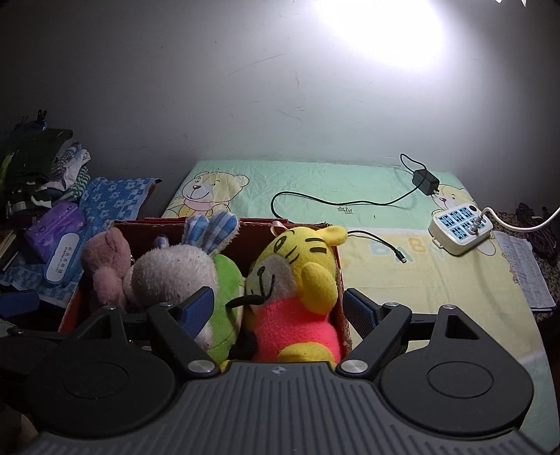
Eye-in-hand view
Q: Tell me how far into the scene the yellow plush tiger sits, measured from the camera. I need it in inches. Write "n/a" for anything that's not in the picture.
A: 9.2 inches
Q: Between the point at (224,45) and the point at (261,95), what's closest to the camera?
A: the point at (224,45)
Q: is there a red cardboard box here
A: yes
Q: Camera-to-point at (418,390) range, in inches?
A: 1.7 inches
